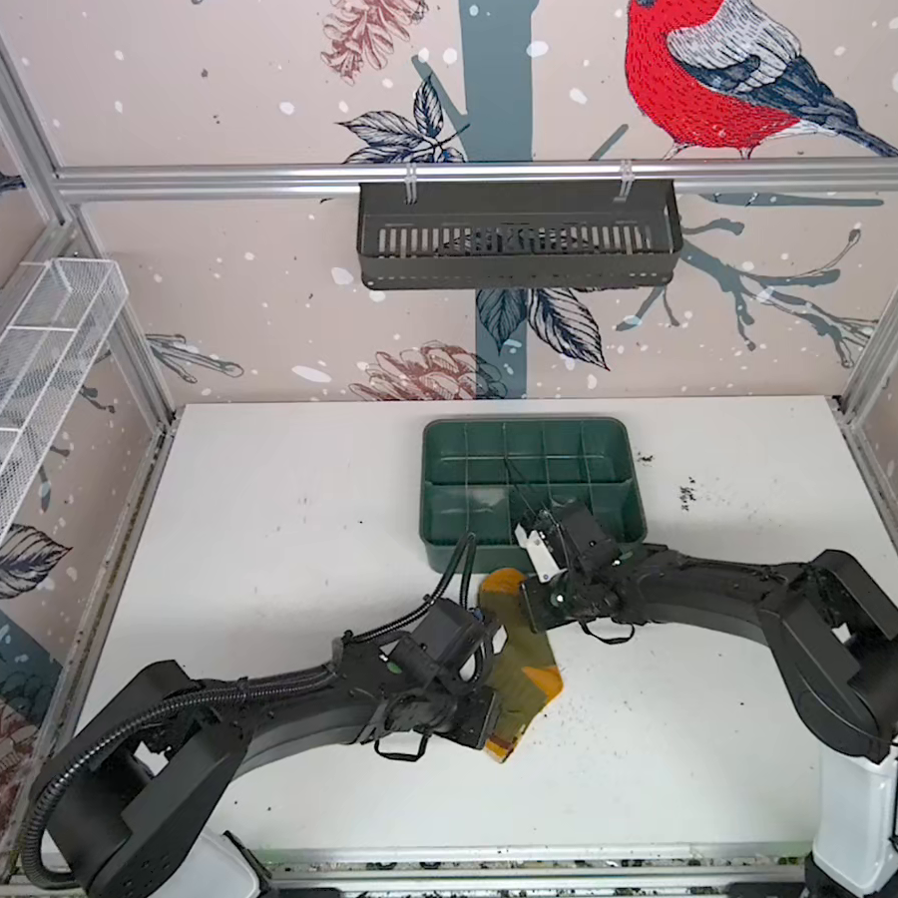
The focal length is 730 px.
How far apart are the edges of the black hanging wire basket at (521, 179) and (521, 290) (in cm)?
16.5
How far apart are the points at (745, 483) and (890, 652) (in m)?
0.61
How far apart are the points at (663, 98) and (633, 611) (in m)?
0.64
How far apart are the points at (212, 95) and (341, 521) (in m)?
0.58
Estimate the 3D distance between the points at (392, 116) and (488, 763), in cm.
80.3
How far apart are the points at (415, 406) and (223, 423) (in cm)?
32.9
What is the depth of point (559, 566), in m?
0.81
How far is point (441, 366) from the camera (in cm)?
121.7
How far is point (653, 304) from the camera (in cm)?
113.1
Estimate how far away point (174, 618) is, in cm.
97.8
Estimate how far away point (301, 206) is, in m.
1.00
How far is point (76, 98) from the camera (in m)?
0.89
